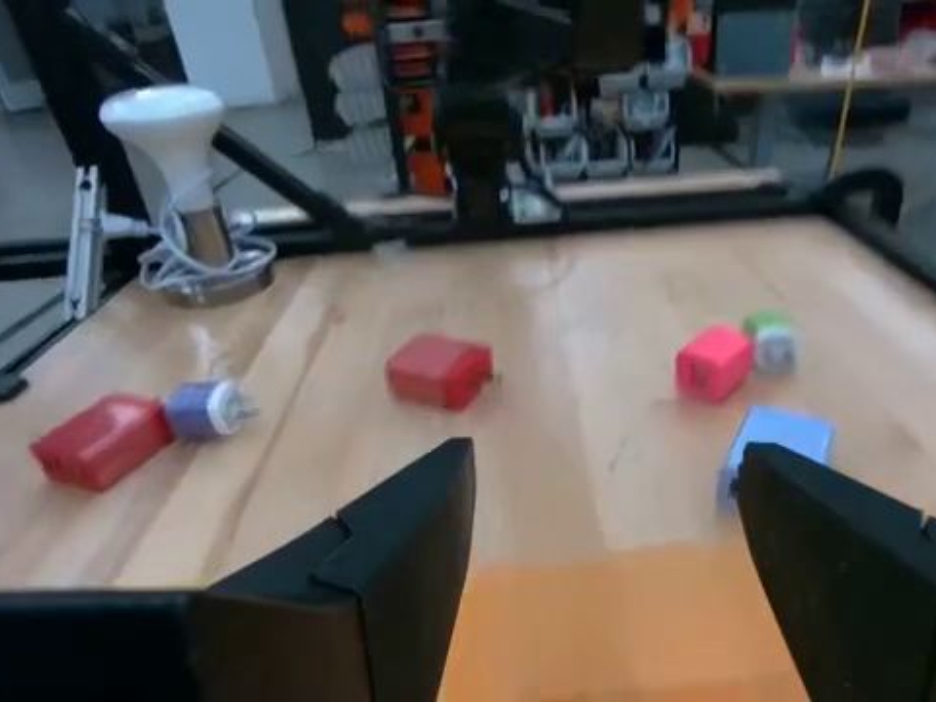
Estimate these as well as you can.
**I need to center on the light-blue block at <780, 428>. Shift left or right?
A: left
B: right**
B

**Is the red block at <437, 369> further left than the gripper is?
A: No
B: Yes**
B

**Is the pink block at <716, 357> inside 400 mm of the manipulator's finger tips?
A: No
B: Yes**
B

